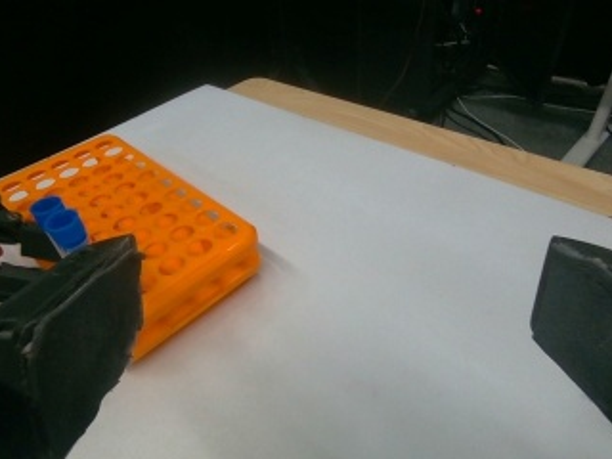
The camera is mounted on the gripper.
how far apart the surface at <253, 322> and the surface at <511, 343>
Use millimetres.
169
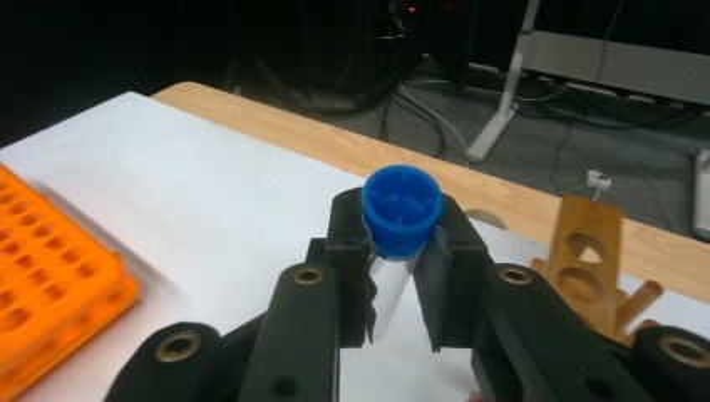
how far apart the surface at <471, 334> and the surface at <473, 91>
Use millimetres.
1970
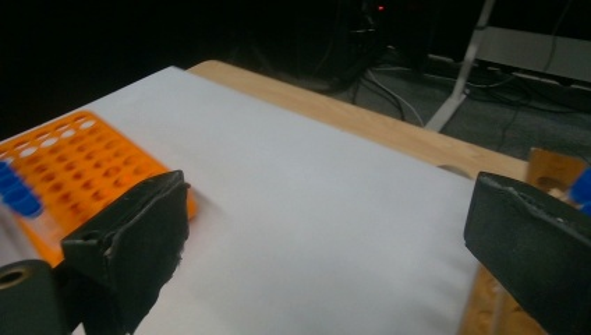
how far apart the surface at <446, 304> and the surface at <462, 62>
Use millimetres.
2075
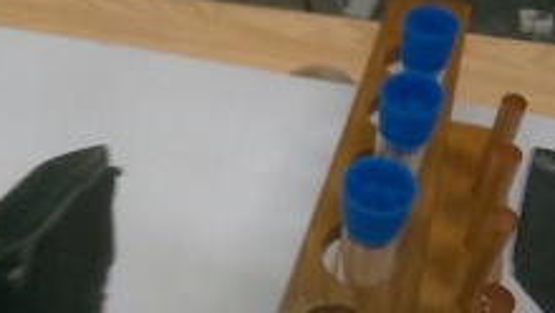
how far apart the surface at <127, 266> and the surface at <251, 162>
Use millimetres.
85
